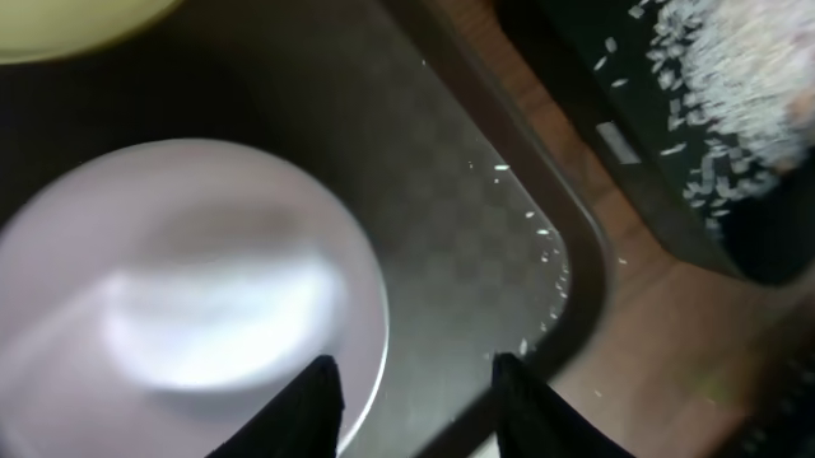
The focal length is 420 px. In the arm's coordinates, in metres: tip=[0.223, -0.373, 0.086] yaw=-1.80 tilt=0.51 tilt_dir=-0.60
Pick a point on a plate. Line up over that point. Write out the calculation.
Plate: pixel (191, 277)
Going straight down, the gripper lands at: (367, 308)
Gap right in the picture ≈ -0.068 m
Gap up in the picture ≈ 0.016 m
Picture right, in the arm's axes = (cos(yaw), sin(yaw)) = (cos(-1.80), sin(-1.80)) = (-0.227, -0.974)
Picture up, in the arm's axes = (-sin(yaw), cos(yaw)) = (0.974, -0.227)
Move = gap right × picture right + gap up × picture up = -0.068 × (-0.227, -0.974) + 0.016 × (0.974, -0.227) = (0.031, 0.063) m
New position = tip + move = (0.223, -0.373) + (0.031, 0.063) = (0.254, -0.310) m
Length of the move = √(0.031² + 0.063²) = 0.070 m
Lined up to begin with (within 0.02 m)? 0.070 ≥ 0.02, so no
